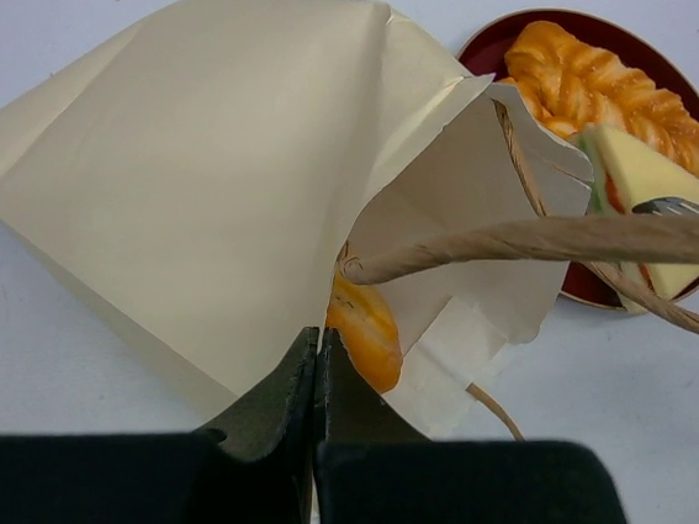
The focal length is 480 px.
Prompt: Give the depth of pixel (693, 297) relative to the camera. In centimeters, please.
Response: 44.8 cm

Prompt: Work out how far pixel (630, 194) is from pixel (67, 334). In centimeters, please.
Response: 41.3 cm

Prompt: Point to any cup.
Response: This photo doesn't show any cup.

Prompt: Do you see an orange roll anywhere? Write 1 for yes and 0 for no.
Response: 1

